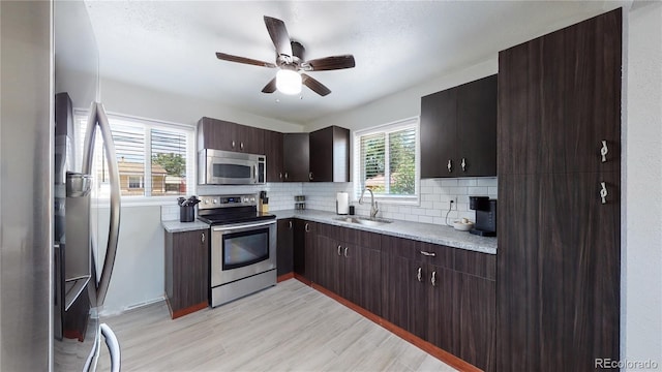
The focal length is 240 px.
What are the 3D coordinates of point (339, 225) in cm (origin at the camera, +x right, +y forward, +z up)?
(10, 269, -45)

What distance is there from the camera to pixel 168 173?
2.90m

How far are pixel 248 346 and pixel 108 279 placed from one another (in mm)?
1508

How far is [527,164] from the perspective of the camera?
4.61 feet

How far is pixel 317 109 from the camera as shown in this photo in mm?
3426

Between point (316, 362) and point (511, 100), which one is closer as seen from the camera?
point (511, 100)

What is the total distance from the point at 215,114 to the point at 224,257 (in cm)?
192

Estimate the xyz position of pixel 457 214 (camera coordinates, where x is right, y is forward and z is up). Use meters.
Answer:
(1.24, 2.30, -0.28)

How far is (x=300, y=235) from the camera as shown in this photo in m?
3.29

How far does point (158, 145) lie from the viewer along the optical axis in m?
2.85

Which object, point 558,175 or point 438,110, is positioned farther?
point 438,110

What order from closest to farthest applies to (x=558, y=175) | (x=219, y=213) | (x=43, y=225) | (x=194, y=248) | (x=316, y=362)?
(x=43, y=225) → (x=558, y=175) → (x=316, y=362) → (x=194, y=248) → (x=219, y=213)

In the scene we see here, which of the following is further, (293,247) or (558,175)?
(293,247)

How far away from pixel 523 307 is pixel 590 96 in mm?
1213

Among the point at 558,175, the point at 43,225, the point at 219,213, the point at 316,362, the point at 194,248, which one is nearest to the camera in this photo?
the point at 43,225

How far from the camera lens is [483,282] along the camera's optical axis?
1.60 m

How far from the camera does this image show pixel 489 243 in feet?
5.43

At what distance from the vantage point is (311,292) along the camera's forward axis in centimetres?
295

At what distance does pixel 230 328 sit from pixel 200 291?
56 centimetres

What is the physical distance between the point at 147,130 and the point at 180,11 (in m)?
1.78

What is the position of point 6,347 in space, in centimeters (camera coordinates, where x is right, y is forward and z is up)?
(-49, 36, -25)

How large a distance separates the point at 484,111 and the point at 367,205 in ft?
5.73

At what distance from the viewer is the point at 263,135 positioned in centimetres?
341
